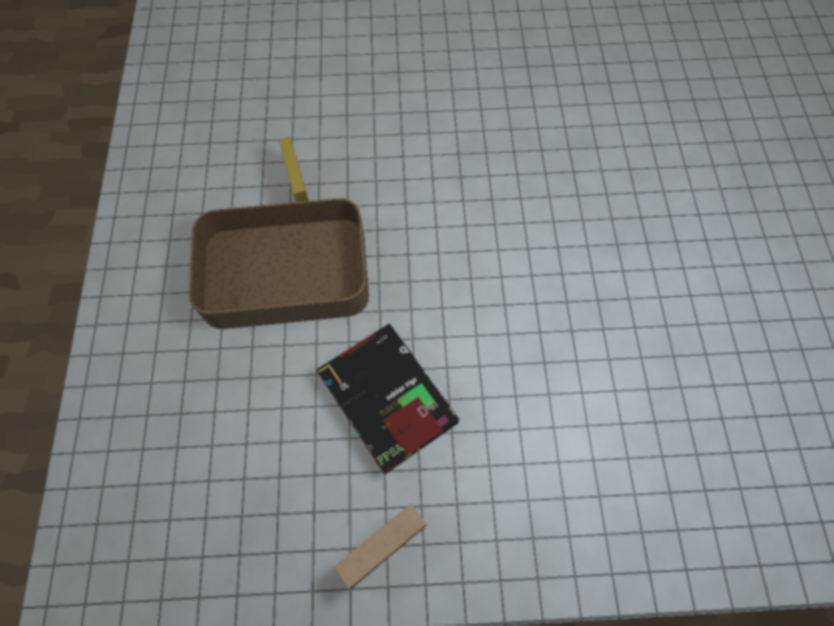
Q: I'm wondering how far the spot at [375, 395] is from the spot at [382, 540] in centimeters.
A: 15
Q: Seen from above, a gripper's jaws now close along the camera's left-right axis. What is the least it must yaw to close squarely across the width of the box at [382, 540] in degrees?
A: 53
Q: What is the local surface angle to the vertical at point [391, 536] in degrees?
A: 90
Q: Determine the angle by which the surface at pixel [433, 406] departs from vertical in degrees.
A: 90
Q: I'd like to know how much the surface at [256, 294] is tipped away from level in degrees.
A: 0
